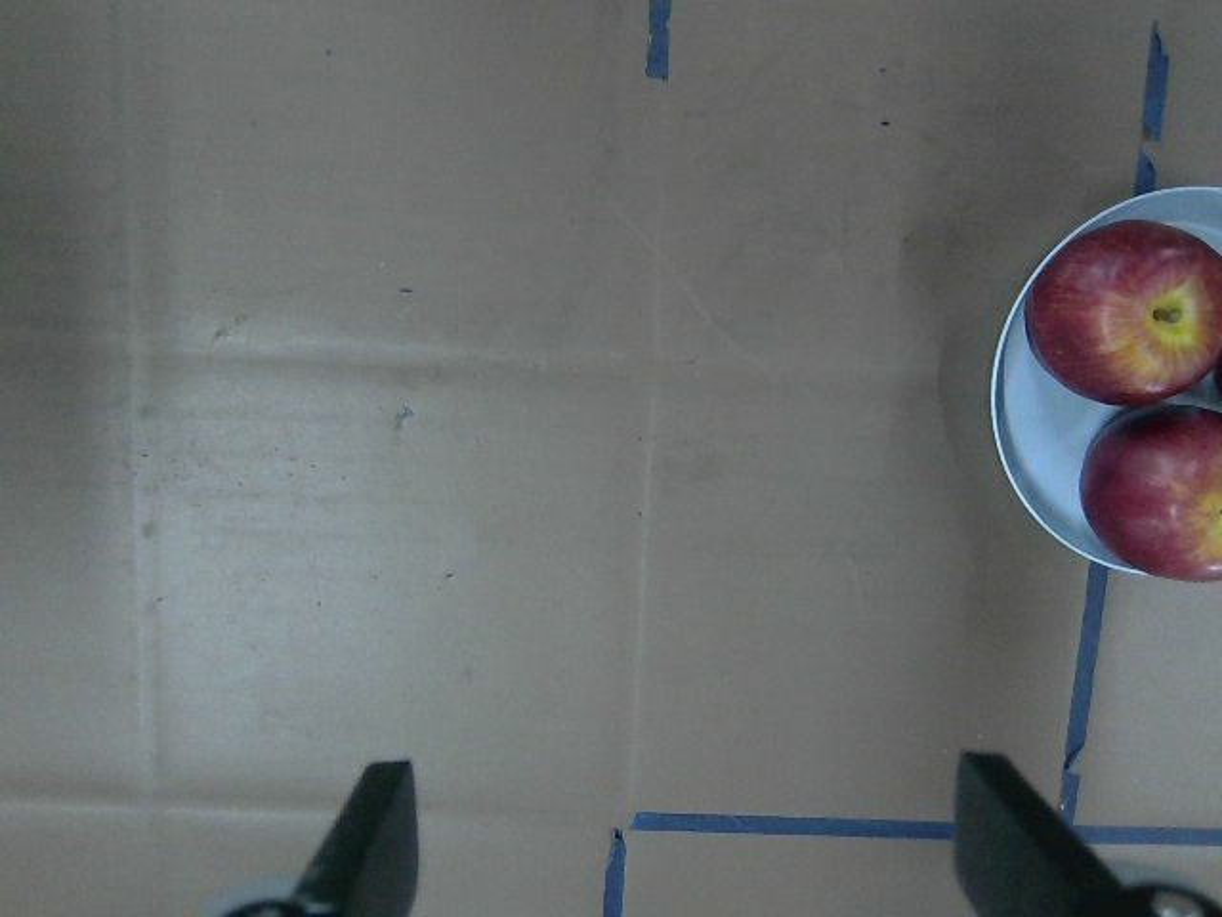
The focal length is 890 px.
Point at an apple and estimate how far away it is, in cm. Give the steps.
Position in the image: (1127, 304)
Edges: (1123, 220), (1123, 404)
Span in pixels = 404 - 220 = 184 px
Physical span ≈ 7.7 cm
Distance = focal length × physical span / span in pixels = 890 × 7.7 / 184 = 37.2 cm
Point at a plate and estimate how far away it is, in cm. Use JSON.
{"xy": [1045, 425], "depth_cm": 42.9}
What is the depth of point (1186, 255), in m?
0.359
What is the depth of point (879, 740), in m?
0.460
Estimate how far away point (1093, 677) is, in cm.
45.6
